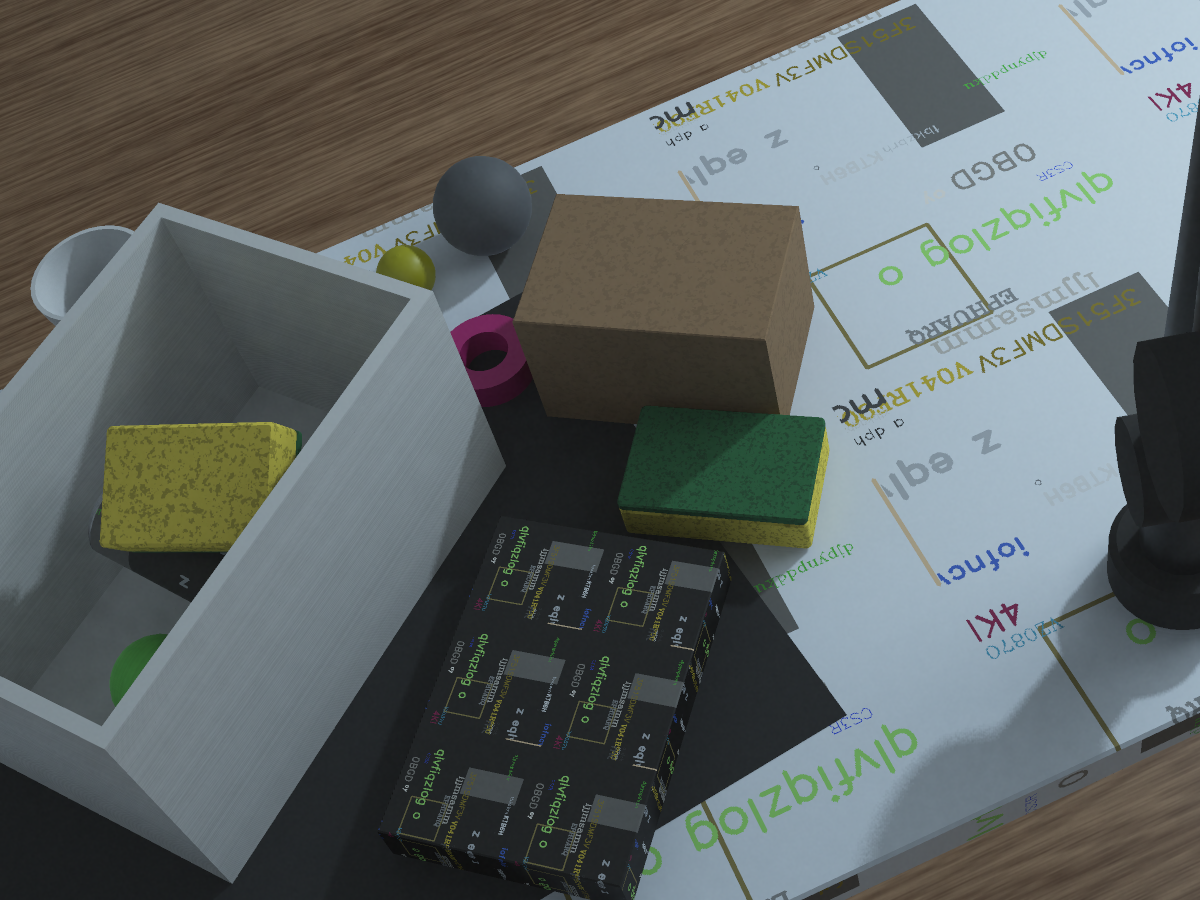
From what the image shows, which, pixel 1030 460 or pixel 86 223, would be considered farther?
pixel 86 223

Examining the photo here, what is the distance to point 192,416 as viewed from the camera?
1141mm

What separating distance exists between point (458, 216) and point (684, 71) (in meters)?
1.16

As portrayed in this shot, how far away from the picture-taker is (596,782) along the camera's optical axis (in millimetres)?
946

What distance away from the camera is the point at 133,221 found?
7.591ft

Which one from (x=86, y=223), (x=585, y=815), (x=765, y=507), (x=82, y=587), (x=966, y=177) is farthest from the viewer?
(x=86, y=223)

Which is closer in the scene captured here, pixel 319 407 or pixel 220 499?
pixel 220 499

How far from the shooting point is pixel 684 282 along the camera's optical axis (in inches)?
41.27

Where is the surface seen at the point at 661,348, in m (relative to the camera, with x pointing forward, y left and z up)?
(1.043, -0.036, 0.059)

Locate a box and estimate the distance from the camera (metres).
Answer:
[665, 307], 1.040 metres

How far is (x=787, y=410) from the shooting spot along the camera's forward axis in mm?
1089

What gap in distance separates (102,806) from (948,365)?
559 millimetres

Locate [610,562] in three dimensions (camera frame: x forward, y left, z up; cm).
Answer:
(102.4, -0.6, -6.4)

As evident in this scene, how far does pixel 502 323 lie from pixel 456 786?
0.33 metres

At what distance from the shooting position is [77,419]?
105.0cm

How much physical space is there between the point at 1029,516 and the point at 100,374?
546 millimetres

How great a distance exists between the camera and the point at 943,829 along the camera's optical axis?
0.93 m

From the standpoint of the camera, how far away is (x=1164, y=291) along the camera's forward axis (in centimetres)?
109.7
